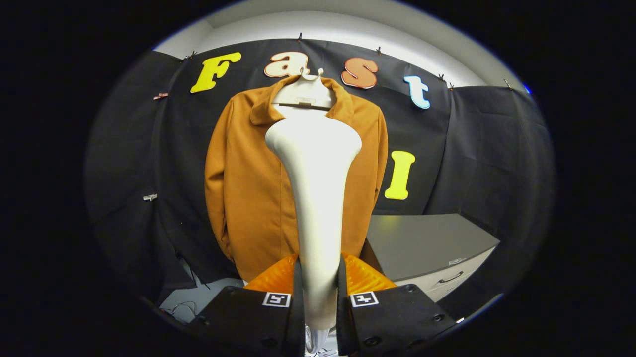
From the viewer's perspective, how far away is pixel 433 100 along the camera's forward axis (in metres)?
0.78

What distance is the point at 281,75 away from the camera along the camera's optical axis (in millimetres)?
659

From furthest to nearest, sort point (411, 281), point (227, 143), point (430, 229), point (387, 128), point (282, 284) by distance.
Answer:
1. point (387, 128)
2. point (430, 229)
3. point (227, 143)
4. point (411, 281)
5. point (282, 284)

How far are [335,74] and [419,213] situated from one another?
1145mm

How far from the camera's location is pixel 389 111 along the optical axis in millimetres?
773

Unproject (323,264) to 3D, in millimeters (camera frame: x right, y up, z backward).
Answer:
(1, -65, -104)

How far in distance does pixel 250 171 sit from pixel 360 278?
0.31m

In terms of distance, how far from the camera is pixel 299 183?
108 mm

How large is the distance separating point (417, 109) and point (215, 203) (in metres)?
1.15

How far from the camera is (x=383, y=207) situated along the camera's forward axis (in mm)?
919

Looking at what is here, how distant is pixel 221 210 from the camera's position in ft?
1.15

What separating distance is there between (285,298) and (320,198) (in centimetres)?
7.4

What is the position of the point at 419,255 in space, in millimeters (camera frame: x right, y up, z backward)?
(227, -187, -295)

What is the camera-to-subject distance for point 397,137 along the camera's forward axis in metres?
0.82

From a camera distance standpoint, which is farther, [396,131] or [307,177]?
[396,131]

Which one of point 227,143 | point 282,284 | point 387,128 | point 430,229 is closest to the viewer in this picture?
point 282,284

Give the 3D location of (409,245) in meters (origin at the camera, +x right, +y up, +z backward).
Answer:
(0.222, -0.175, -0.340)

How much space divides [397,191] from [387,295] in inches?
37.23

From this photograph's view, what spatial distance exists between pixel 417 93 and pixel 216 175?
1.17 meters

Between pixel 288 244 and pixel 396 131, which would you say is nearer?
pixel 288 244

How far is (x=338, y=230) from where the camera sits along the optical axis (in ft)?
0.37

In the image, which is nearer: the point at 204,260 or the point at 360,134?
the point at 360,134

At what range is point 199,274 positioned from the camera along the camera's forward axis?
2.734ft
